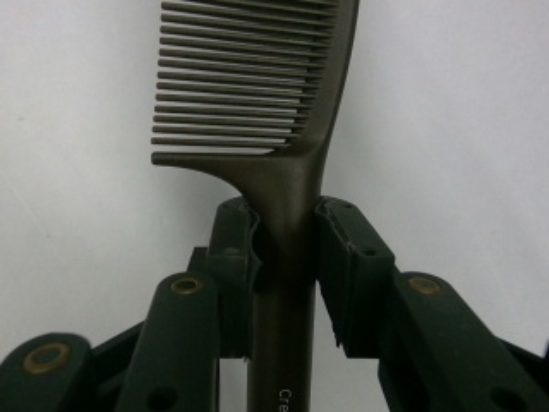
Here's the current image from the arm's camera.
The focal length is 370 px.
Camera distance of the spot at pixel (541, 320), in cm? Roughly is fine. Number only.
17
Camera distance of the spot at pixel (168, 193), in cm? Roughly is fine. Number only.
14
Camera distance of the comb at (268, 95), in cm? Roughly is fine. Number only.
9
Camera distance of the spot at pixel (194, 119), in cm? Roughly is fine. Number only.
9
